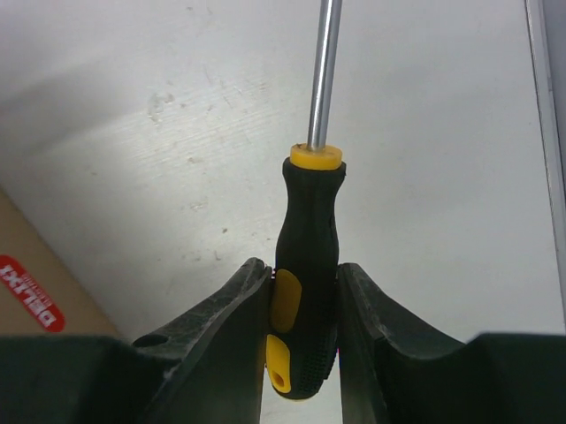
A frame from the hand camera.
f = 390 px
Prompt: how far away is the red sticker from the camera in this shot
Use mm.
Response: Roughly 321 millimeters

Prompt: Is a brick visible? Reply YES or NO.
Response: NO

